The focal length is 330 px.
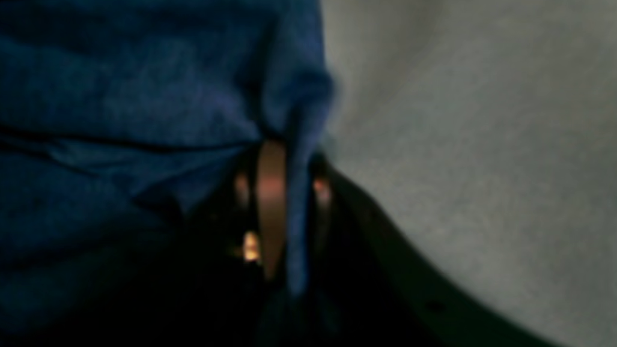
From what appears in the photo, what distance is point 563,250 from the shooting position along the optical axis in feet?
0.33

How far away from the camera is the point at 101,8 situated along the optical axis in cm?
10.8

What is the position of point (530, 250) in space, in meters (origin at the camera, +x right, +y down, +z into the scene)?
(0.067, 0.023, 0.102)

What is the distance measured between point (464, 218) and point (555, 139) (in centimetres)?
3.4

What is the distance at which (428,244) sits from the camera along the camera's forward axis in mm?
106

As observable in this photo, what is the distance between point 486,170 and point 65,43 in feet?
0.48

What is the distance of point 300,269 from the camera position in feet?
0.32

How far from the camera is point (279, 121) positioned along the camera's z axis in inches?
4.06

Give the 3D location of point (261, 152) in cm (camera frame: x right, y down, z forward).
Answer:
(-1.5, -0.6, 9.9)

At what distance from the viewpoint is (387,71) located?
107mm

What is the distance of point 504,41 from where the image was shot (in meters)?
0.10

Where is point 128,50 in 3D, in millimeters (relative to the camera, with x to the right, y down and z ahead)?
(-61, -41, 109)

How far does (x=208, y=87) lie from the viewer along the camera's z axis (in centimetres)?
10.8

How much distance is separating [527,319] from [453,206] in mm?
41

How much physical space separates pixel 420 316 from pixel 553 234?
72 mm

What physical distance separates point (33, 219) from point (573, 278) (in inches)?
6.79

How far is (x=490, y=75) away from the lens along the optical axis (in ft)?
0.34

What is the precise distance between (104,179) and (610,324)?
0.17 metres
